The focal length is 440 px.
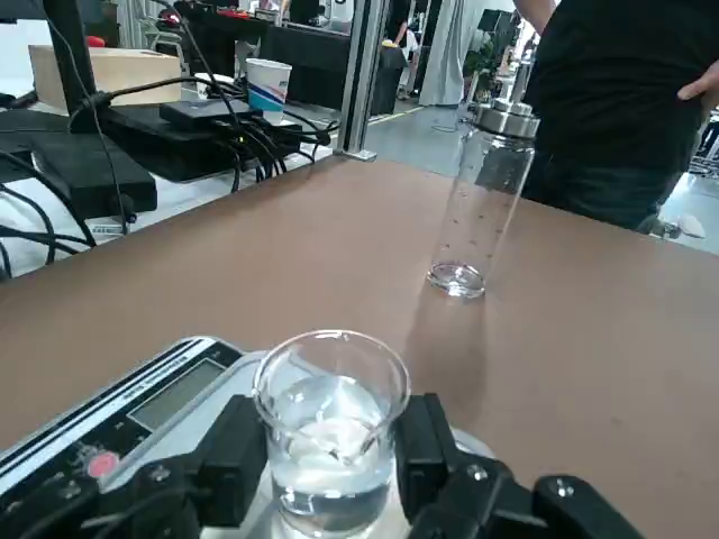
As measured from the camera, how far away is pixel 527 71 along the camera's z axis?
345 millimetres

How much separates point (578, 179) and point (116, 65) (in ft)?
2.918

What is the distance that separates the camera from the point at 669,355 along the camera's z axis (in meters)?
0.382

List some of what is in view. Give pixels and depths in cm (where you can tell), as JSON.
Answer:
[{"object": "pinkish-red button", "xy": [105, 462], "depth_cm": 19.2}, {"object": "clear glass bottle", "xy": [484, 208]}, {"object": "grey display", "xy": [180, 394], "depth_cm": 23.3}, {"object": "paper cup", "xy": [270, 90], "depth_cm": 67.1}, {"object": "person", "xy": [618, 102], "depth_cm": 74.8}]

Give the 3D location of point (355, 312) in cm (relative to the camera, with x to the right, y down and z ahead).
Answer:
(-0.6, 3.2, 35.9)

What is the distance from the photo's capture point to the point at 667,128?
739 mm

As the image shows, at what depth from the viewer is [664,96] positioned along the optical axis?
2.368 feet

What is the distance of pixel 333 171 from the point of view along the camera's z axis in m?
0.679

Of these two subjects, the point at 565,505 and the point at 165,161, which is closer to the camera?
the point at 565,505

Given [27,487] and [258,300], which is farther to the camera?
[258,300]

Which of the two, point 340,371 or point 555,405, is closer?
point 340,371

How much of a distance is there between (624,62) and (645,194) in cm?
23.4

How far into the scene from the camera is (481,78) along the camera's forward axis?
6421mm

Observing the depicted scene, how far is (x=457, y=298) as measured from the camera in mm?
407

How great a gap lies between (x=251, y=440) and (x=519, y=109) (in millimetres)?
323

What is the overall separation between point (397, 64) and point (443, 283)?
5.332 metres

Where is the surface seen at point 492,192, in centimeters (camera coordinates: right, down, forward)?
(10.8, -6.8, 36.3)

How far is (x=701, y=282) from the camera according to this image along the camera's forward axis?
0.540 m
